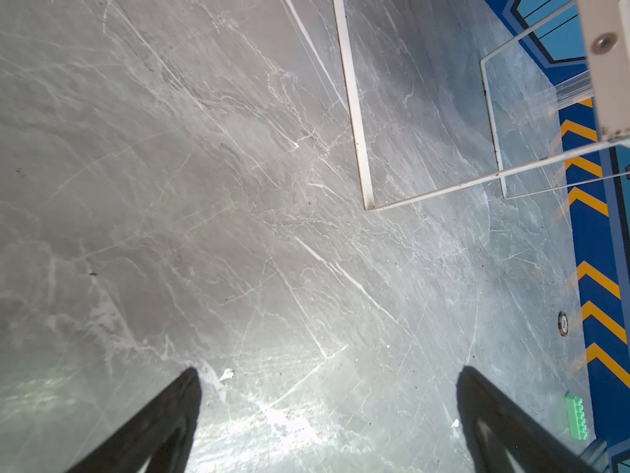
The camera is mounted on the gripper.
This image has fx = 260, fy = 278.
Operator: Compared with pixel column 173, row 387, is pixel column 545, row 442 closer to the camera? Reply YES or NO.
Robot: YES
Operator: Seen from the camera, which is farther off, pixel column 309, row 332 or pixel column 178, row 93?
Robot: pixel column 309, row 332
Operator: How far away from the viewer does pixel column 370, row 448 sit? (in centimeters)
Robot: approx. 21.4 centimetres
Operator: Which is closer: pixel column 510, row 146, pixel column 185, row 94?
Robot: pixel column 185, row 94
